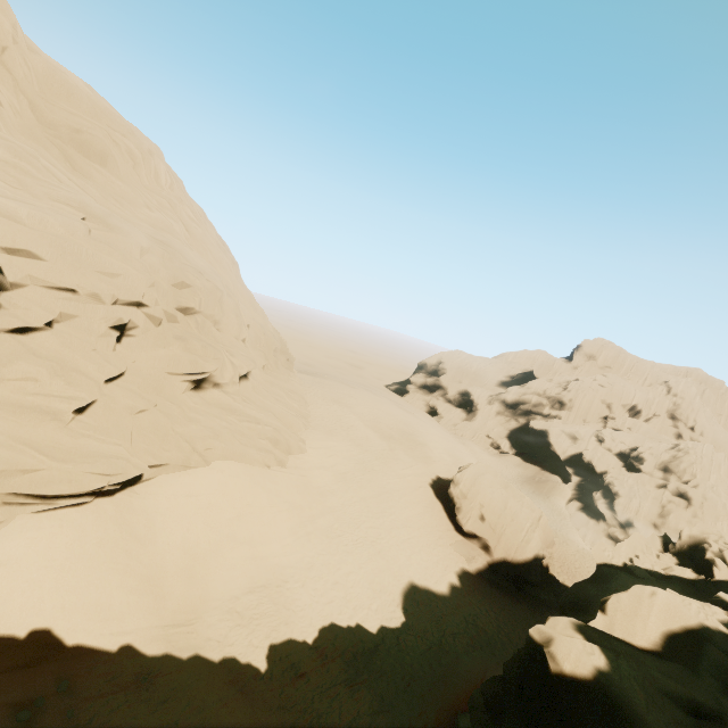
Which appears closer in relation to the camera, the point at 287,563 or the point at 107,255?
the point at 107,255

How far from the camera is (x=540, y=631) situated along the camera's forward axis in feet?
25.7

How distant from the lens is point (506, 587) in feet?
87.8

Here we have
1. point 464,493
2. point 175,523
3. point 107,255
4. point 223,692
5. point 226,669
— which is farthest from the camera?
point 464,493

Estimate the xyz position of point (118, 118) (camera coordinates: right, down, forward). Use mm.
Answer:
(-15773, -15773, 23422)

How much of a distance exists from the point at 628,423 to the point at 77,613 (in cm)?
7075

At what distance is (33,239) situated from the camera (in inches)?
516

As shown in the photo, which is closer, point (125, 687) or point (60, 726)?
point (60, 726)

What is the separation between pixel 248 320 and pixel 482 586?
87.3 feet

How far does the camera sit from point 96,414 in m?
14.9

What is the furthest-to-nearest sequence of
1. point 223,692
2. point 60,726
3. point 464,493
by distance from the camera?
1. point 464,493
2. point 223,692
3. point 60,726

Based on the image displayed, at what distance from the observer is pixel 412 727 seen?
14.8m

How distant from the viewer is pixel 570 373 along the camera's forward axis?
74250 mm

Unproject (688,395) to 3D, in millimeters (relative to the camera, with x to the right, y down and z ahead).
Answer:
(55065, 5304, 61719)

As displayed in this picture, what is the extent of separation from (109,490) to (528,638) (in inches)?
622

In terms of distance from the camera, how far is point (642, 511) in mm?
39531

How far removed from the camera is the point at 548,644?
749cm

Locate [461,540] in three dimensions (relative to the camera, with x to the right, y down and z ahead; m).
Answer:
(7.82, 14.23, 29.28)

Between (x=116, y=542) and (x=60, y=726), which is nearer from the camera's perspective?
(x=60, y=726)

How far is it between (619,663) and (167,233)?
89.1ft

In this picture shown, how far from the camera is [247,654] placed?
14766mm

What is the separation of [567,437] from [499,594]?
126 ft

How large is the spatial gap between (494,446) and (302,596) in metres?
53.6
